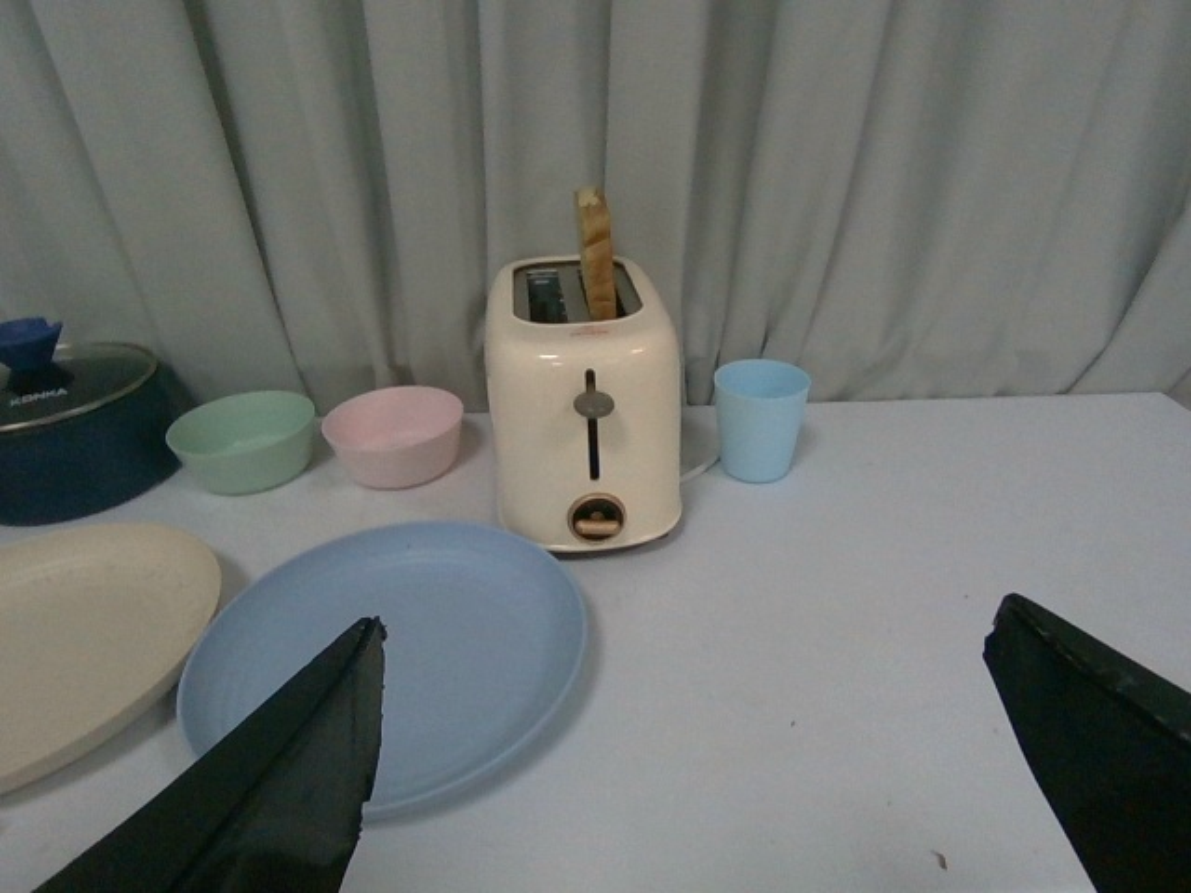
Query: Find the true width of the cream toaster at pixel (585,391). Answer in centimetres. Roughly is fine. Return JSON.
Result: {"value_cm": 13}
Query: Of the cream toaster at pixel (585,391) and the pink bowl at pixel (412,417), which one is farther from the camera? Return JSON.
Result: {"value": "pink bowl"}
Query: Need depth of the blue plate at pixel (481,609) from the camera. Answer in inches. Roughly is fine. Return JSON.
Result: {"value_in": 19}
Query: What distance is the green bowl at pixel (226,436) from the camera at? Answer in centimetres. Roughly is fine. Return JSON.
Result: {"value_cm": 67}
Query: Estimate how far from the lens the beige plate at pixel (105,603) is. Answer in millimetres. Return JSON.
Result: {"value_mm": 494}
